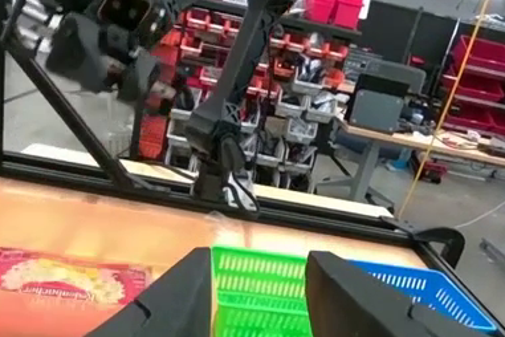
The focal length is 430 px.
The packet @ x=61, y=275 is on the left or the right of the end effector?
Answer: left
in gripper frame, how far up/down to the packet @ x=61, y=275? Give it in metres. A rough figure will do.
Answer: 0.17 down
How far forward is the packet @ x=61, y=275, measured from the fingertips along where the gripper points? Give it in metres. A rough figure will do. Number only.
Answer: 0.26
